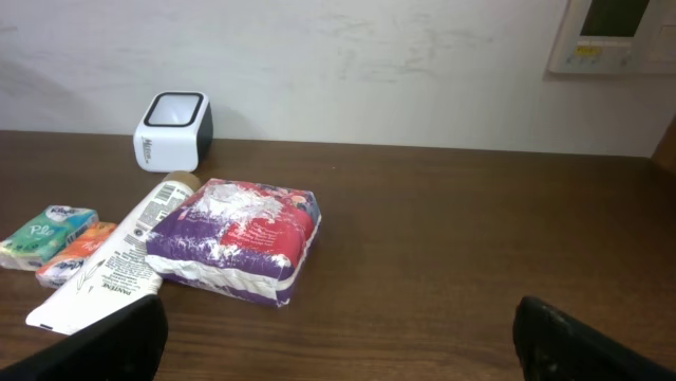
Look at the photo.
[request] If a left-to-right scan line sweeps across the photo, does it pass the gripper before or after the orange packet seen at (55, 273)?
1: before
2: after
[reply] 2
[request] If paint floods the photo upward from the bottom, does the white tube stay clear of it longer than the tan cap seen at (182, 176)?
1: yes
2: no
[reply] 2
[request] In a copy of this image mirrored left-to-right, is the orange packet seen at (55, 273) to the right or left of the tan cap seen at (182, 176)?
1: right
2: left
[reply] 1
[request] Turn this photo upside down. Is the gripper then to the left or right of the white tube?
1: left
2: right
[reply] 1
